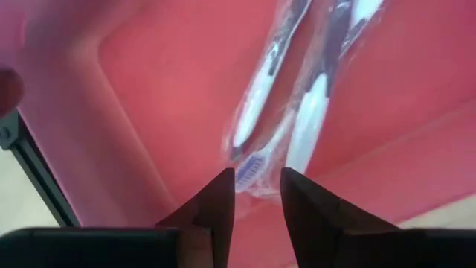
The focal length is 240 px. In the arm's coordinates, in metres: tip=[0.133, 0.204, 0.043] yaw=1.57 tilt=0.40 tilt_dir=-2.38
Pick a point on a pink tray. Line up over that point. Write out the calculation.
Pink tray: at (134, 67)
Going straight down, the gripper lands at: (275, 162)
Offset right in the picture: about -0.104 m
Offset up in the picture: about 0.067 m
Picture right, in the arm's axes = (cos(yaw), sin(yaw)) = (cos(1.57), sin(1.57)) = (0.001, 1.000)
Picture up, in the arm's axes = (-sin(yaw), cos(yaw)) = (-1.000, 0.001)
Move = offset right * picture right + offset up * picture up = -0.104 * (0.001, 1.000) + 0.067 * (-1.000, 0.001) = (-0.067, -0.104) m
New position = tip + move = (0.133, 0.204) + (-0.067, -0.104) = (0.066, 0.100) m
Distance to move = sqrt((-0.067)^2 + (-0.104)^2) = 0.124 m
Lined up already (within 0.02 m)? 0.124 >= 0.02, so no
